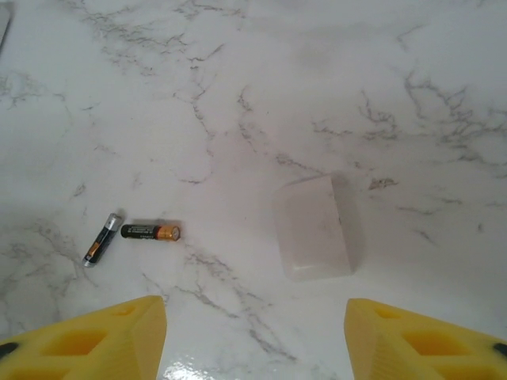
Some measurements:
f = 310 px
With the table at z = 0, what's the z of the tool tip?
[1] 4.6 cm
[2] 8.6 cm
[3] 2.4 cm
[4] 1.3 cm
2

